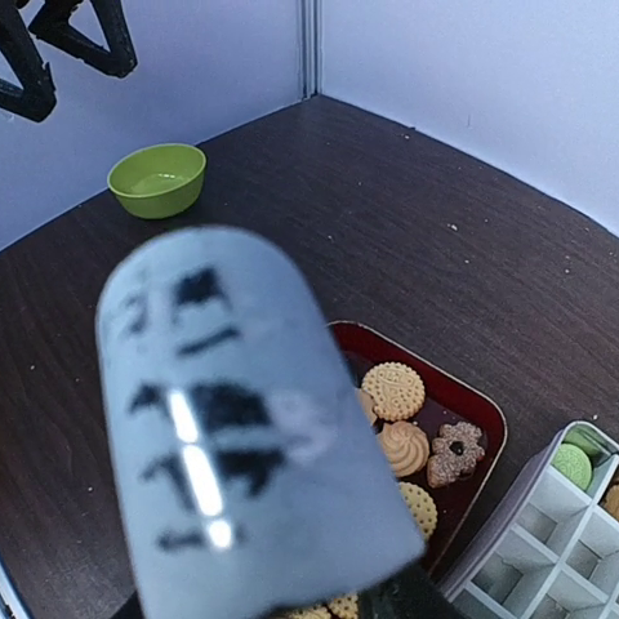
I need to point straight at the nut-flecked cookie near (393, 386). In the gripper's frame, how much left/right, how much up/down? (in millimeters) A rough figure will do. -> 83mm right, 93mm down
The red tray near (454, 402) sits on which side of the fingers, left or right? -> Right
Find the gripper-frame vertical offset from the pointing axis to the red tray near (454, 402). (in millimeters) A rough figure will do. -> 103mm down
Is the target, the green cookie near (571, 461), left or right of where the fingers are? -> Right
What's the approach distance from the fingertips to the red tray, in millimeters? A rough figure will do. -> Around 189mm
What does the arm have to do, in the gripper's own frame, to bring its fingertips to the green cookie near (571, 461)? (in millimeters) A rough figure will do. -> 201mm right, 109mm down, 118mm forward
